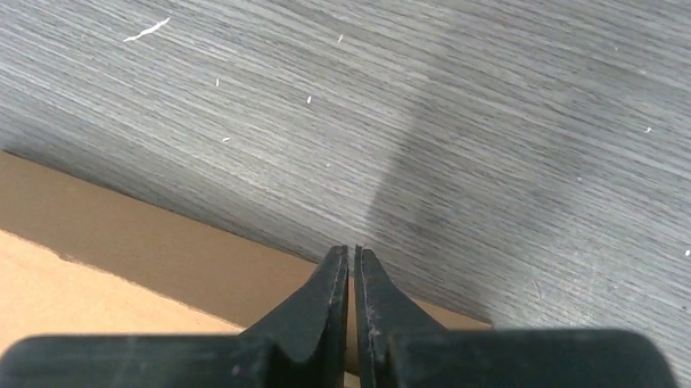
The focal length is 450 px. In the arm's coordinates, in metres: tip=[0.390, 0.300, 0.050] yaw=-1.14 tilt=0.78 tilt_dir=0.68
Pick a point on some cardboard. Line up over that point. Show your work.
Cardboard: pixel (93, 258)
Going straight down, the gripper lands at: (372, 232)
Error right in the picture ≈ -0.086 m
Error up in the picture ≈ -0.003 m
Picture right, in the arm's axes = (cos(yaw), sin(yaw)) = (cos(-1.14), sin(-1.14)) = (0.418, -0.909)
Picture up, in the arm's axes = (-sin(yaw), cos(yaw)) = (0.909, 0.418)
Move = error right * picture right + error up * picture up = -0.086 * (0.418, -0.909) + (-0.003) * (0.909, 0.418) = (-0.039, 0.077) m
New position = tip + move = (0.390, 0.300) + (-0.039, 0.077) = (0.351, 0.377) m
Length of the move = sqrt((-0.039)^2 + 0.077^2) = 0.086 m
Already lined up (within 0.02 m)? 0.086 >= 0.02, so no
